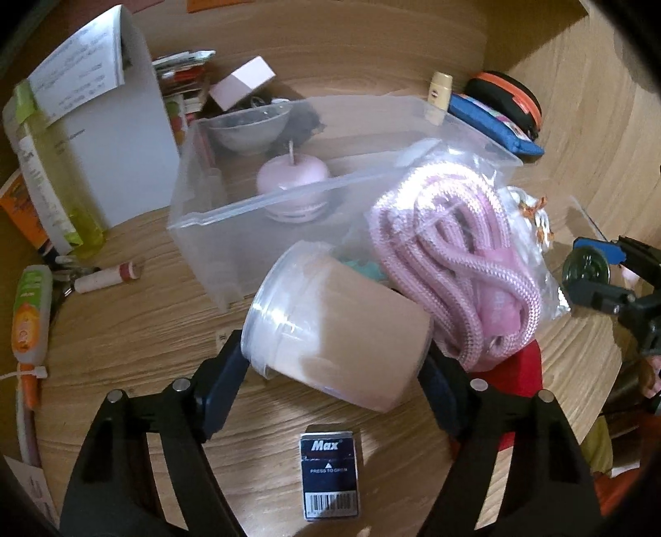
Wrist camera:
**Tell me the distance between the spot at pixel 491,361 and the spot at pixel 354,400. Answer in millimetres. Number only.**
79

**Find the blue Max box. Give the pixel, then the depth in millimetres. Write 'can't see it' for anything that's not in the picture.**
329,475, 93 mm

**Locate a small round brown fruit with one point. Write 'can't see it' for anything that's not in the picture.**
can't see it

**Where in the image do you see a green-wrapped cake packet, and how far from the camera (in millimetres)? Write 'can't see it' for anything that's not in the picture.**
can't see it

